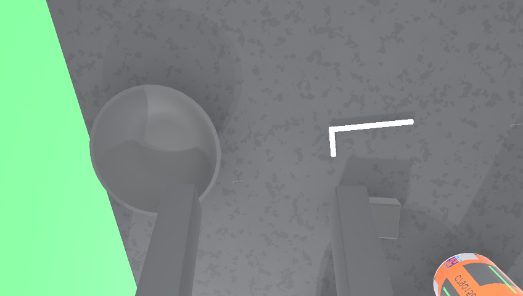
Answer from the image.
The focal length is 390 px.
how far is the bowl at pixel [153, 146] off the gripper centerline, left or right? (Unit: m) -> For the bowl at pixel [153, 146]: 0.093 meters left.
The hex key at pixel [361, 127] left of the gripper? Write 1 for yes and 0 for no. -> 0
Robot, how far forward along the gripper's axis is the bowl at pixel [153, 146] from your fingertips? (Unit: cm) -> That'd be 13.5 centimeters.
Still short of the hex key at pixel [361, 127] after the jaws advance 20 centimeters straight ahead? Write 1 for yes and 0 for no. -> 0
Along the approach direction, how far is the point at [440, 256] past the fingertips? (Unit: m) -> Still 0.069 meters.
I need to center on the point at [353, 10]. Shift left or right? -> My answer: right.
